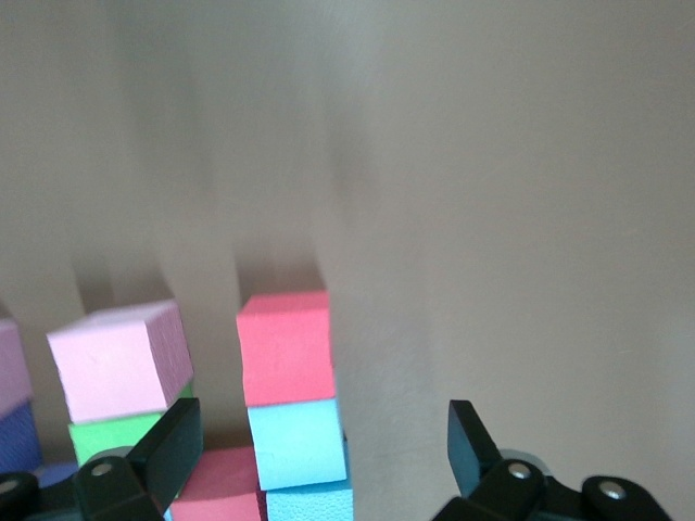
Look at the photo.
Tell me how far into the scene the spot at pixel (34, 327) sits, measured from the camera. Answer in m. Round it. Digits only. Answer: 0.32
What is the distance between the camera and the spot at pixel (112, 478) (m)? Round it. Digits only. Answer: 0.10
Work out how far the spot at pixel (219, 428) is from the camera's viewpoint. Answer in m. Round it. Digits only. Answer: 0.34
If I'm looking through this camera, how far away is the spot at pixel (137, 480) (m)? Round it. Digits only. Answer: 0.10
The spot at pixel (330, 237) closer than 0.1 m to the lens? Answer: No
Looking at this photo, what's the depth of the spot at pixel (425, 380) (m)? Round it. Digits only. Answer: 0.35
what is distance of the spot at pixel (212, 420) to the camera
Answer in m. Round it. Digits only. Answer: 0.34
